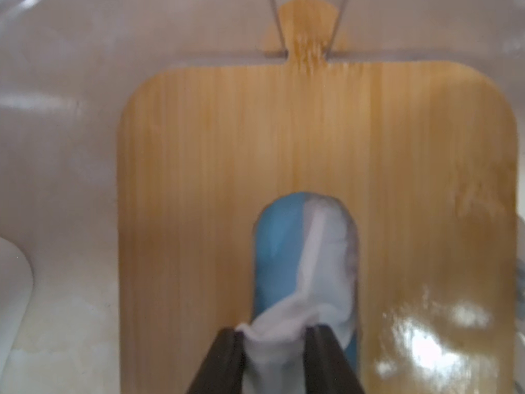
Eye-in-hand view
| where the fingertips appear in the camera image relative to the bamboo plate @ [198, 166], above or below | below |
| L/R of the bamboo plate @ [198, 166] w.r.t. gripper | left |
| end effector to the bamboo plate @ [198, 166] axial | 2.4cm |
